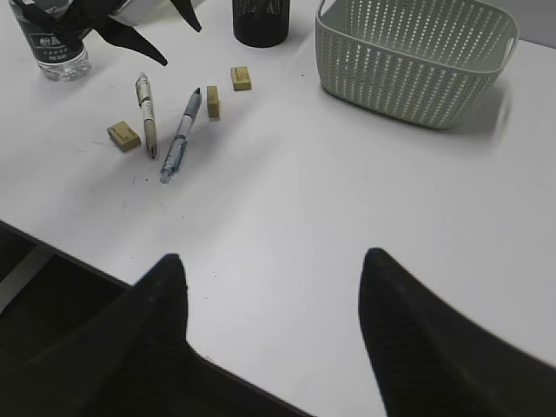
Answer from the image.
Operator: How far left or right of the fingertips is the pen near (x=175, y=158) (meters)? Answer in a sentence.
Robot: Compared with the fingertips, the pen near (x=175, y=158) sits off to the side by 0.098m left.
Operator: Distance from the jaw tips to the yellow eraser near (x=240, y=73) along the approach axis (meters)? Answer in a sentence.
Robot: The forward offset of the yellow eraser near (x=240, y=73) from the gripper's fingertips along the tool axis is 0.440m.
Operator: So how far away from us is the pen near (x=175, y=158) in this picture (meters)? Answer in a sentence.
Robot: From the look of it, the pen near (x=175, y=158) is 0.441m from the camera.
Operator: Am I, at my fingertips, closer than 0.2m to the small olive-tan eraser near (x=213, y=102)? Return a boolean.
Robot: false
